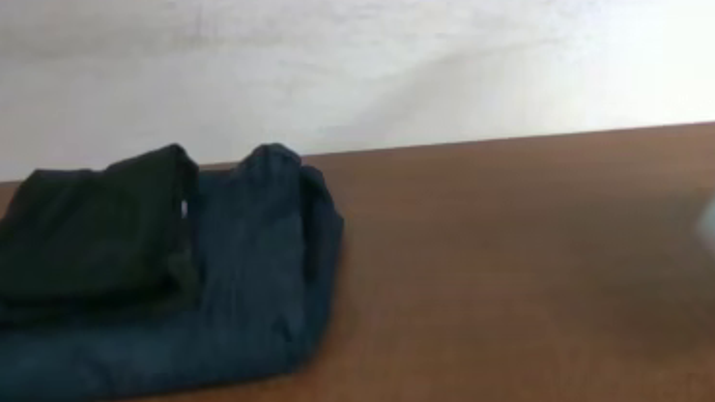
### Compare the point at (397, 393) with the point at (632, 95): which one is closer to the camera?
point at (397, 393)

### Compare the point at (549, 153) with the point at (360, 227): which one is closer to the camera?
point at (360, 227)

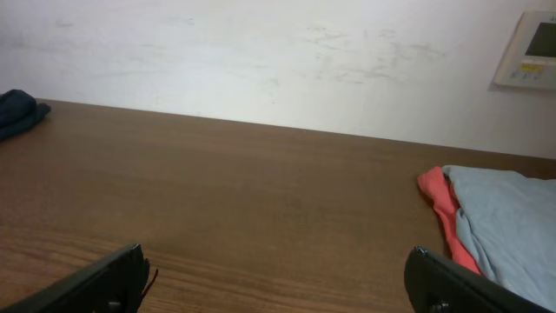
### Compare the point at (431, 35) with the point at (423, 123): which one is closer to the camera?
point at (431, 35)

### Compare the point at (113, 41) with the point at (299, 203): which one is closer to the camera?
point at (299, 203)

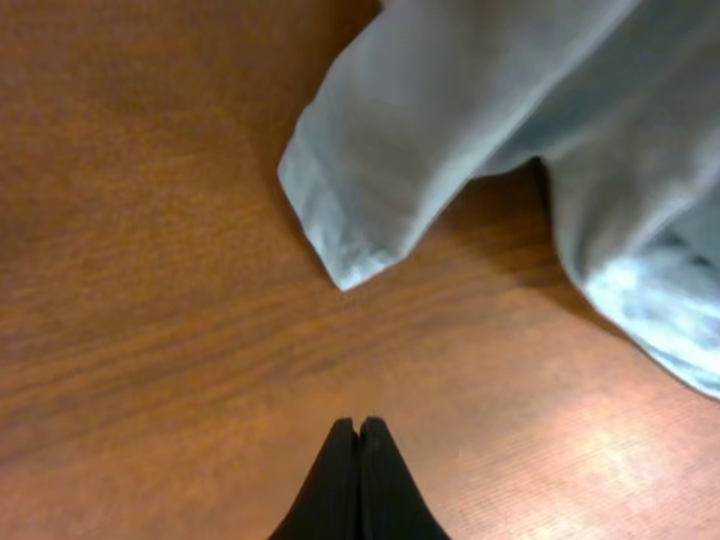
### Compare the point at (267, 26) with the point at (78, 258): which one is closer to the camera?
point at (78, 258)

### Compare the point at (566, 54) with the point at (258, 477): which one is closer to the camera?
point at (566, 54)

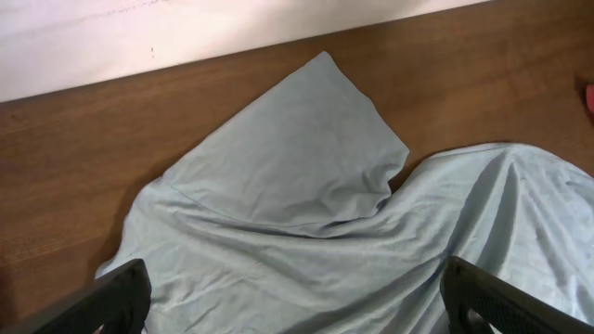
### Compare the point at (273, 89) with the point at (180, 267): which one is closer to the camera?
point at (180, 267)

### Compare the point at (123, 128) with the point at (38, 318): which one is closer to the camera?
point at (38, 318)

